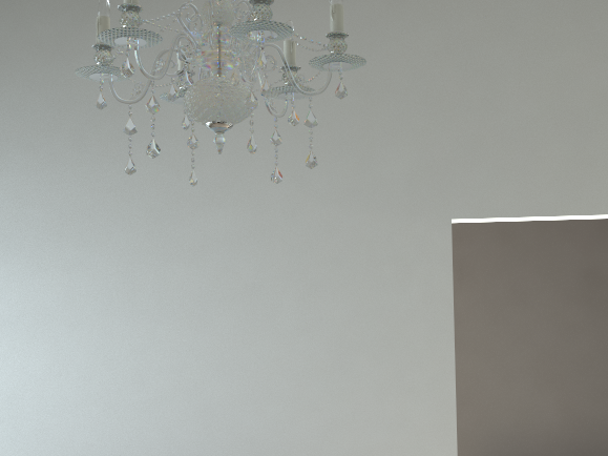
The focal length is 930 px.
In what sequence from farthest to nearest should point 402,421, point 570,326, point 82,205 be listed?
point 570,326
point 82,205
point 402,421

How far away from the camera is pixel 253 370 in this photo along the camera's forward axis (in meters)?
3.90

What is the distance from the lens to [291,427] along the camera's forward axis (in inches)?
152

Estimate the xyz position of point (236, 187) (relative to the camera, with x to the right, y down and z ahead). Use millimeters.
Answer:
(-288, -172, 4002)

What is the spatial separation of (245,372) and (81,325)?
0.75m

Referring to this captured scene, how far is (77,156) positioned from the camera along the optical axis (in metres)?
4.10

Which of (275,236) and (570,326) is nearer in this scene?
(275,236)

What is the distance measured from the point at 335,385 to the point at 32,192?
5.15ft

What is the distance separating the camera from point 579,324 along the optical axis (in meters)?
5.34

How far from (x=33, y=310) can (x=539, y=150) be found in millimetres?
2262

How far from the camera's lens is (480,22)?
397 cm

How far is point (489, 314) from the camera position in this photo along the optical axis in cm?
541

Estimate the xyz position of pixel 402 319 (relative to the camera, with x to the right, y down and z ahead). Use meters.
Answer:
(0.41, 0.38, 3.85)

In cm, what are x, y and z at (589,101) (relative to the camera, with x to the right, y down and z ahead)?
(118, -52, 388)

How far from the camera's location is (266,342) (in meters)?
3.91

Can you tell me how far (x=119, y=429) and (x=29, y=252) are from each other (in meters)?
0.86

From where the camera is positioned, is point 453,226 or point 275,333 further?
point 453,226

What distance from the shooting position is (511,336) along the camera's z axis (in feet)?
17.6

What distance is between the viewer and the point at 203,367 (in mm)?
3925

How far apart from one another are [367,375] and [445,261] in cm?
58

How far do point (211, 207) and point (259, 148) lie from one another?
0.33m

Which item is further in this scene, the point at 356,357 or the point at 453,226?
the point at 453,226

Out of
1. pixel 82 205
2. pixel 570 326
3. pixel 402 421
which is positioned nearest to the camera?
pixel 402 421
